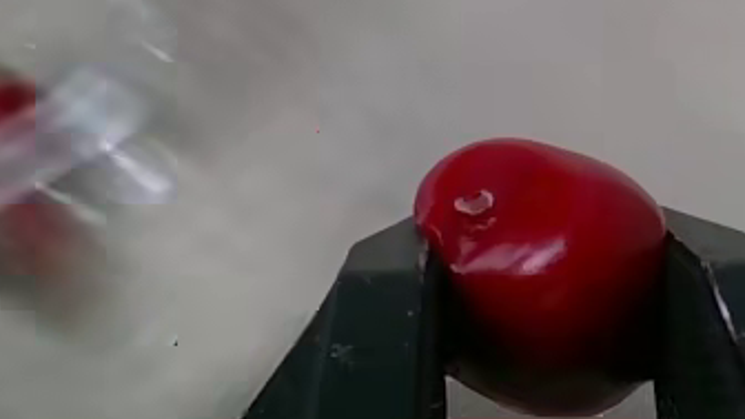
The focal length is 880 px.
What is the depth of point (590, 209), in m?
0.084
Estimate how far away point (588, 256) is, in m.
0.082
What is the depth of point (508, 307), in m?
0.082
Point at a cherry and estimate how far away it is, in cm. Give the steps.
Position in the image: (546, 236)
Endpoints: (539, 142), (539, 380)
Size in the image = 380 - 142 = 238 px
True size ≈ 2.4 cm
Depth = focal length * true size / size in the image = 880 * 2.4 / 238 = 8.9 cm
